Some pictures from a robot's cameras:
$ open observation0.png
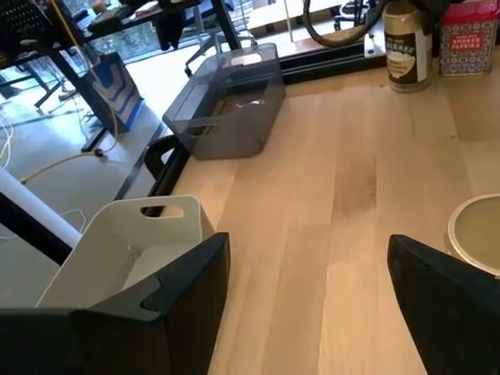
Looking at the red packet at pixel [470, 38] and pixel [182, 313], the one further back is the red packet at pixel [470, 38].
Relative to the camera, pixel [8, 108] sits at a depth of 3.963 m.
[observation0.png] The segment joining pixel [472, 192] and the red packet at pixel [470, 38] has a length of 0.223 m.
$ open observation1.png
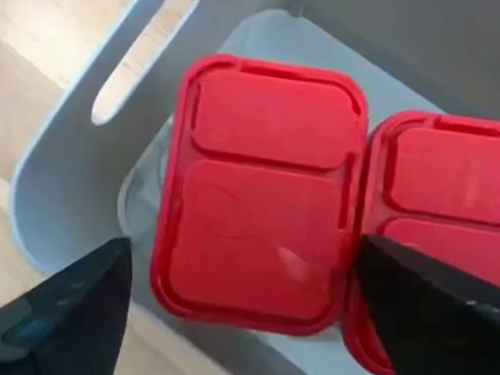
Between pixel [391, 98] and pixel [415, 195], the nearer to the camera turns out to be pixel [415, 195].
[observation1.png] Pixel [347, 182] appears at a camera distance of 0.107 m.
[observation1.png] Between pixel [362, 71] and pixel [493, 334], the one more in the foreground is pixel [493, 334].
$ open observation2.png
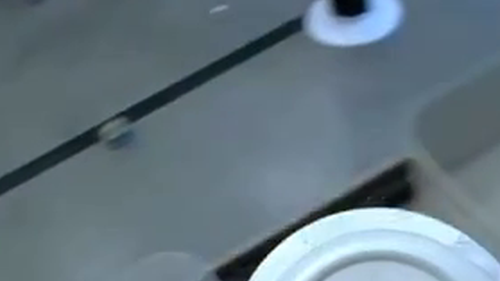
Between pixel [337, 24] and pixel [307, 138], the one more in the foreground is pixel [307, 138].
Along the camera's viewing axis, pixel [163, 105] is 1.844 m out.
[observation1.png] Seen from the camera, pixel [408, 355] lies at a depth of 0.090 m.
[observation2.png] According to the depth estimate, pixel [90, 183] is 1.690 m from the camera.
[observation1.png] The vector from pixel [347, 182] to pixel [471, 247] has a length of 0.031 m.
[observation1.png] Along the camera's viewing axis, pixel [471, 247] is 0.107 m out.
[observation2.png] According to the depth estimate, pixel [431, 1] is 1.888 m from the camera.
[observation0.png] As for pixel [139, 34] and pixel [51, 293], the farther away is pixel [139, 34].
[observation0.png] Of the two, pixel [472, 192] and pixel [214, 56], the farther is pixel [214, 56].
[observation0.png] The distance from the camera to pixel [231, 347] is 0.307 m.
